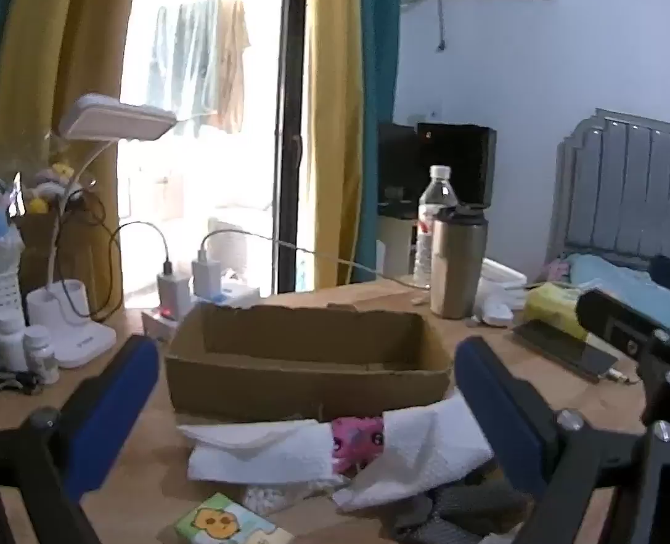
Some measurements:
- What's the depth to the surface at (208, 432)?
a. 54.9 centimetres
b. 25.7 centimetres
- b
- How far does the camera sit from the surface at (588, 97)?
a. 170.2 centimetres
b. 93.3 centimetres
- a
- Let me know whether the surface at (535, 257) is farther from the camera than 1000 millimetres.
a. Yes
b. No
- a
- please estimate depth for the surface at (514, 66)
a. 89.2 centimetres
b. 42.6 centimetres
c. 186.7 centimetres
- c
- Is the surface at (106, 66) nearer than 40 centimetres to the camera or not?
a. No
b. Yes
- a
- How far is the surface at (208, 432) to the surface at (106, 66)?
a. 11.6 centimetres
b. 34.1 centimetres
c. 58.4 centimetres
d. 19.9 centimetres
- c
